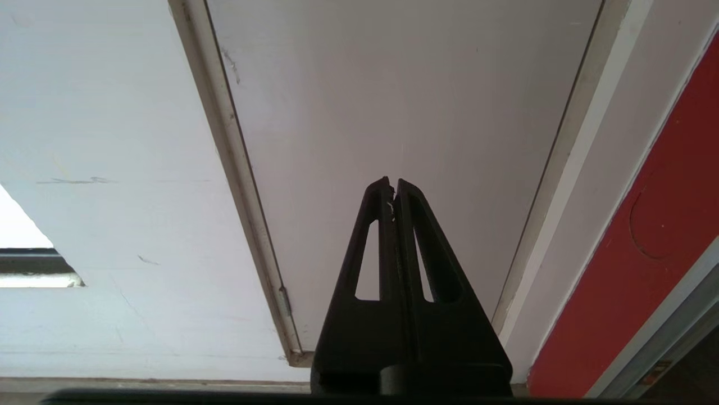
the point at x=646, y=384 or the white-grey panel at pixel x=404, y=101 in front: The white-grey panel at pixel x=404, y=101
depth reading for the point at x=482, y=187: 24.5 inches
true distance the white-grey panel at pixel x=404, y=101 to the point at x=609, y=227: 16.1 inches
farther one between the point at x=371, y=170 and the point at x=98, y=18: The point at x=371, y=170
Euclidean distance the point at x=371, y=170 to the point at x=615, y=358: 20.0 inches
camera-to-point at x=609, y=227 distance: 24.1 inches
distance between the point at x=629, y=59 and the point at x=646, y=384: 20.9 inches
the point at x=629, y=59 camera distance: 17.7 inches
